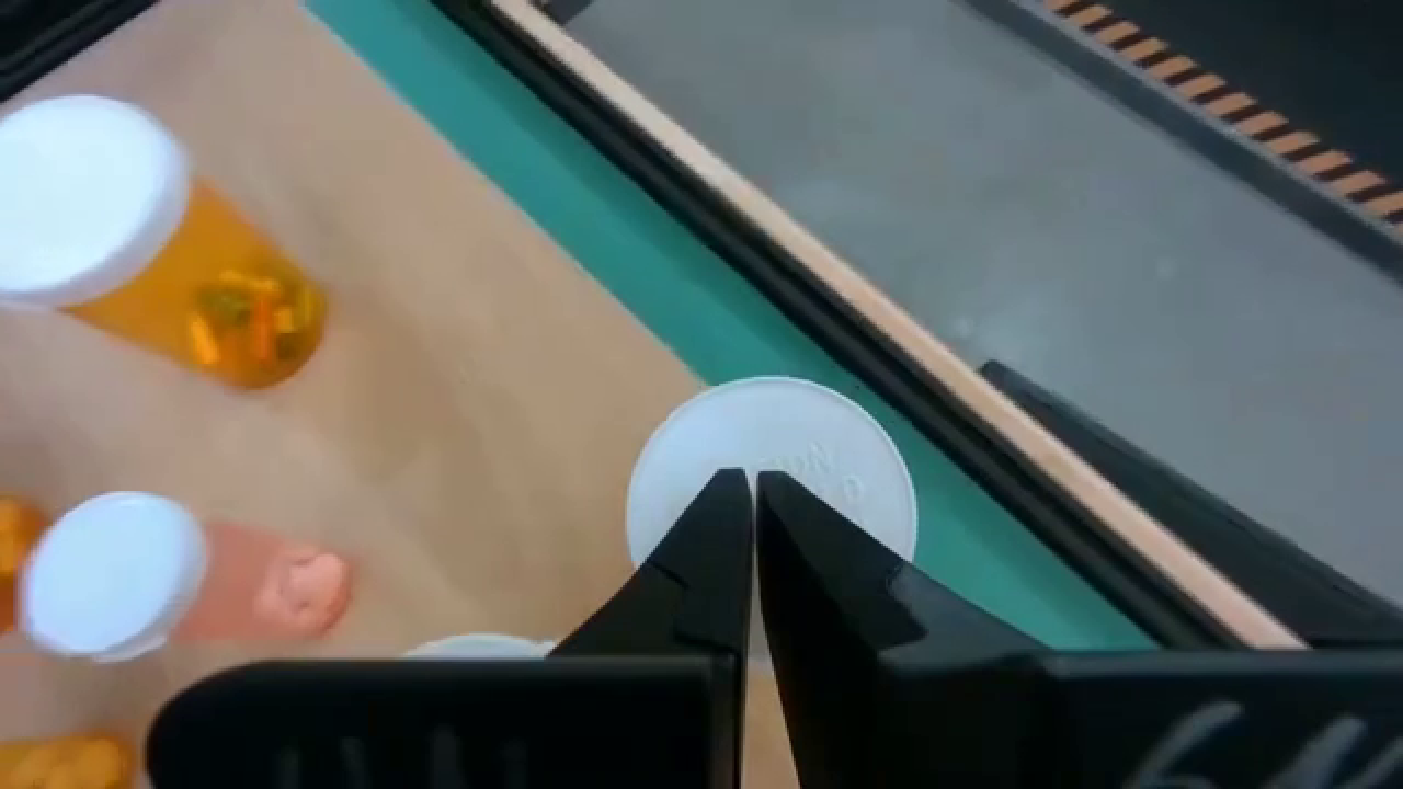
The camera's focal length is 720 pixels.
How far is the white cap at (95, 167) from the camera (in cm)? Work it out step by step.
True size ≈ 3.8 cm
Edges: (95, 97), (95, 296)
Size in pixels = 296 − 97 = 199 px
Distance from the camera = focal length × true size ÷ size in pixels = 720 × 3.8 ÷ 199 = 13.7 cm
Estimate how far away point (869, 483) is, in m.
0.114
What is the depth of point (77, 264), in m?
0.123
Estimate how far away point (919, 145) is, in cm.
96.0
